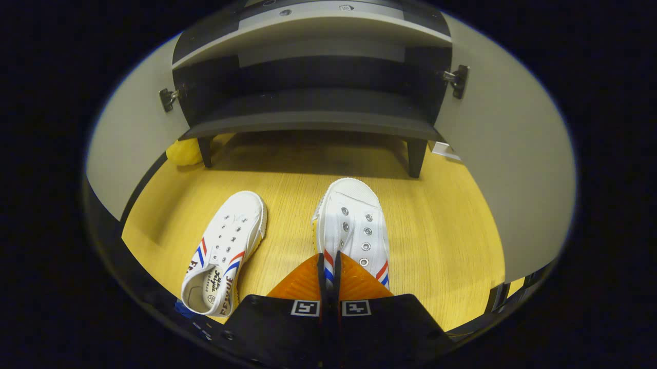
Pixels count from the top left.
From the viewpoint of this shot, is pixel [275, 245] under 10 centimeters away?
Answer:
Nope
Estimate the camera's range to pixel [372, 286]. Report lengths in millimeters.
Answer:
About 88 millimeters from the camera.
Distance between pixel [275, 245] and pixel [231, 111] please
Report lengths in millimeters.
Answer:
~303 millimeters
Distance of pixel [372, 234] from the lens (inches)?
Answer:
Pixel [372, 234] sits about 6.3 inches away.
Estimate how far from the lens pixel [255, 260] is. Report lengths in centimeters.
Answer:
Roughly 18.5 centimeters.
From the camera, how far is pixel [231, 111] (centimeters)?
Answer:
Its depth is about 25.9 centimeters.
